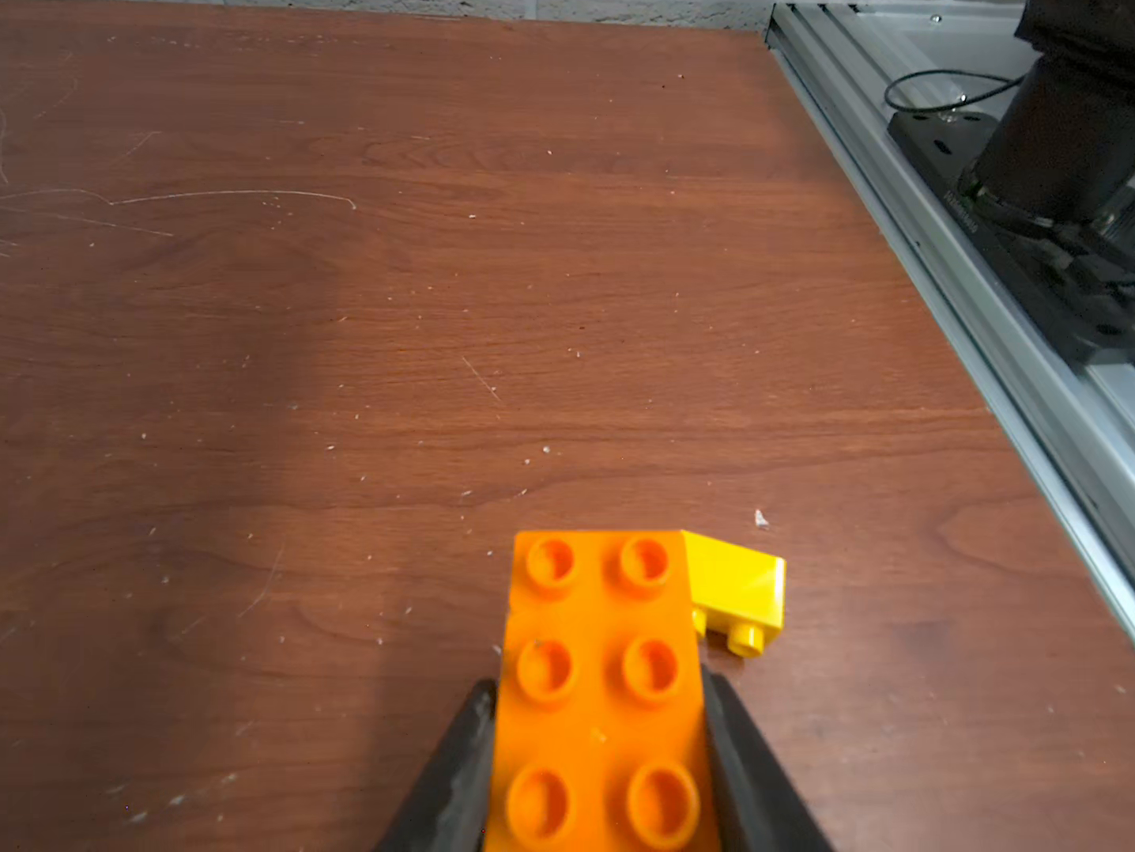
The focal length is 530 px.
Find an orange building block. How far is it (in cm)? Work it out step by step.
Position in the image: (601, 767)
Endpoints: (499, 691), (702, 691)
Apparent size = 702 - 499 = 203 px
True size: about 3.2 cm
Distance from the camera = focal length * true size / apparent size = 530 * 3.2 / 203 = 8.4 cm
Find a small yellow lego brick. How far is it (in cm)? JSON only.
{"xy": [733, 577], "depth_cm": 14.3}
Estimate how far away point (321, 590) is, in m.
0.151
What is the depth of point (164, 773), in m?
0.125
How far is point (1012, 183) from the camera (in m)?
0.259
